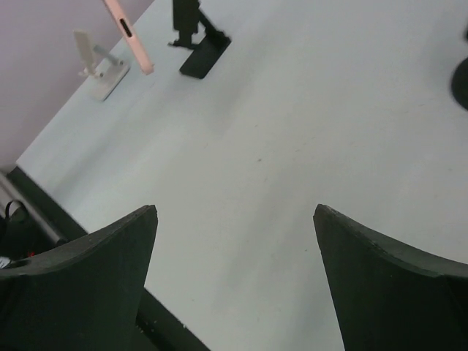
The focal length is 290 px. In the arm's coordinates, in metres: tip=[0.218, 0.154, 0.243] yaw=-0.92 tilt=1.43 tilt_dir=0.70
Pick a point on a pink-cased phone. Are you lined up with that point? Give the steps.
Pink-cased phone: pixel (139, 55)
Where the gripper would land, going straight down: (306, 283)
Error right in the picture ≈ -0.121 m
Error up in the picture ≈ 0.212 m
Picture right, in the arm's axes = (cos(yaw), sin(yaw)) = (cos(-0.92), sin(-0.92)) = (0.606, -0.796)
Picture up, in the arm's axes = (-sin(yaw), cos(yaw)) = (0.796, 0.606)
Move = error right × picture right + error up × picture up = -0.121 × (0.606, -0.796) + 0.212 × (0.796, 0.606) = (0.095, 0.225) m
Target = tip + move = (0.218, 0.154) + (0.095, 0.225) = (0.313, 0.379) m
Distance to move = √(0.095² + 0.225²) = 0.244 m
Lined up (within 0.02 m)? 0.244 ≥ 0.02, so no
